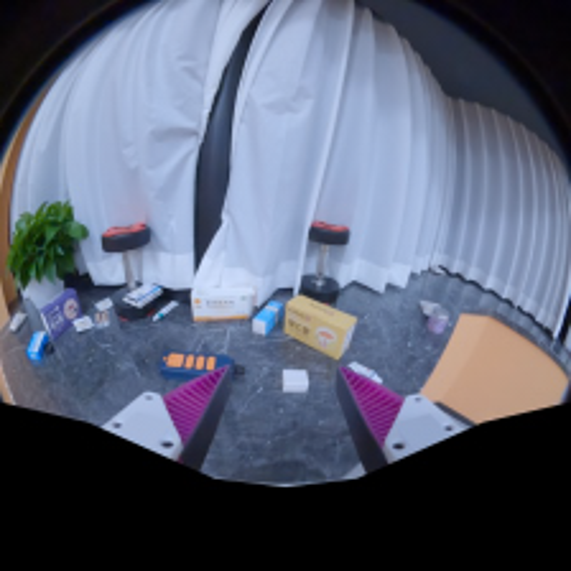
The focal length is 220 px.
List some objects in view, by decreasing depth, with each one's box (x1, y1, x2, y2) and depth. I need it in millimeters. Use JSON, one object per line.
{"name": "dumbbell", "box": [301, 222, 349, 306], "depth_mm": 814}
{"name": "blue white box", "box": [252, 301, 286, 336], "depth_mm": 636}
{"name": "small white box", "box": [191, 288, 255, 321], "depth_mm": 630}
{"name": "blue white box", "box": [122, 283, 163, 308], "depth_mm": 556}
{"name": "white curtain", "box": [194, 0, 451, 303], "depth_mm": 555}
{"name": "yellow box", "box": [283, 296, 357, 359], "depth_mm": 537}
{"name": "dumbbell", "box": [102, 222, 163, 321], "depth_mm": 474}
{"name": "small white box", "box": [283, 370, 308, 393], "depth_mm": 434}
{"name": "blue orange power strip", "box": [161, 352, 242, 380], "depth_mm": 407}

